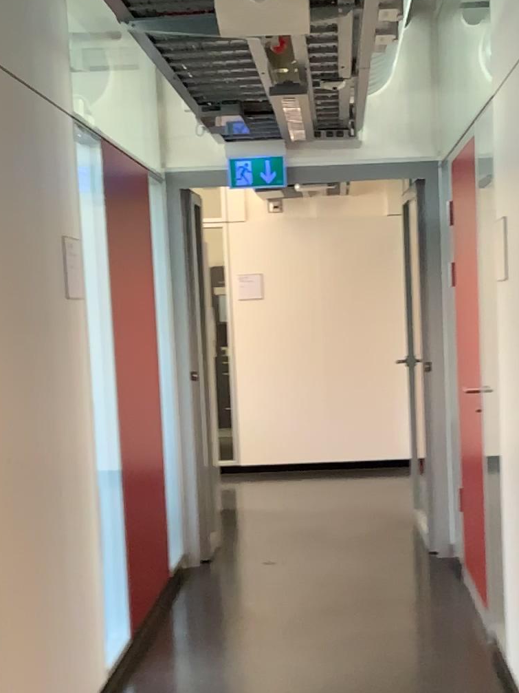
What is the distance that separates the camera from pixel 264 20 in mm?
2958

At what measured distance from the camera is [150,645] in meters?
4.66

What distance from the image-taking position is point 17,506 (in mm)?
3139

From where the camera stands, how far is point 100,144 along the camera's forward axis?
14.6ft

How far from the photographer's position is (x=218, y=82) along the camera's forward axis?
4358 millimetres

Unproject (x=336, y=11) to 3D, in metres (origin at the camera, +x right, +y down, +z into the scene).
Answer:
(0.24, -1.02, 3.40)

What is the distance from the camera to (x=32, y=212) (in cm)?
347

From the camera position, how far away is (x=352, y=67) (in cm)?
448

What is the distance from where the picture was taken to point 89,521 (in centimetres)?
404

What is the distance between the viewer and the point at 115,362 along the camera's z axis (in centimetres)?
459
